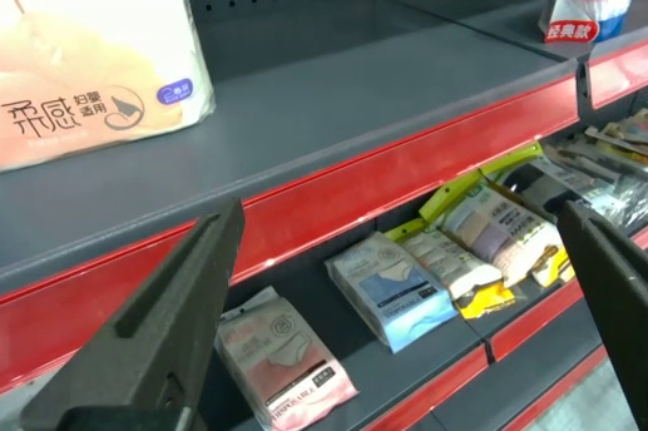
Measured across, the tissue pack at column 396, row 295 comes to 13 cm.
